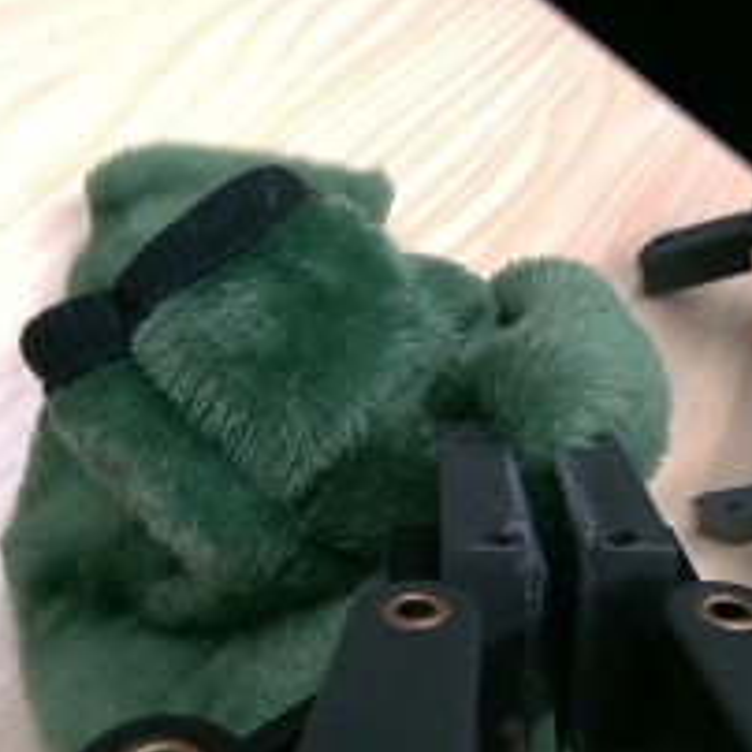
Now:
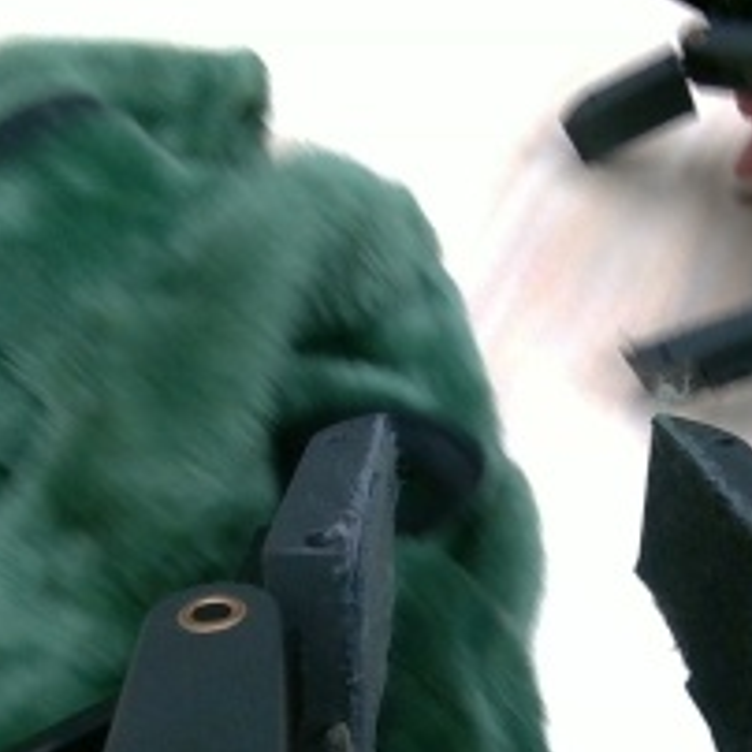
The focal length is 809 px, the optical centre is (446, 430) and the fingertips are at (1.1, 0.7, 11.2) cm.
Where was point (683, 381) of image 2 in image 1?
[744, 532]
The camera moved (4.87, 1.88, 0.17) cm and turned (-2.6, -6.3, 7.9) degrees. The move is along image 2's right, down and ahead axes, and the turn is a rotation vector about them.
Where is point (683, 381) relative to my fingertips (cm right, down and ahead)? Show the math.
Same point in image 1: (744, 532)
Lens distortion: small
Corrected for the turn = (744, 532) rotated by (2.6, 6.3, -7.9) degrees = (858, 449)
Parallax in x = 858 - 683 = 175 px
Pixels from centre = 858 - 446 = 412 px
Depth = (focal length * move right - pixels from centre * move ahead) / parallax = (809 * 4.87 - 412 * 0.17) / 175 = (3939.83 - 70.04) / 175 = 3869.79 / 175 = 22.1 cm
Right of the camera = (x - centre x) * depth / focal length = (683 - 446) * 22.1 / 809 = 6.5 cm
Down from the camera = (y - centre y) * depth / focal length = (381 - 430) * 22.1 / 809 = -1.3 cm
From the fingertips = (right, down, depth) - fingertips = (6.5, -1.3, 22.1) - (1.1, 0.7, 11.2) = (5.4, -2.0, 10.9) cm
Would closing now pinch that exact spot? no
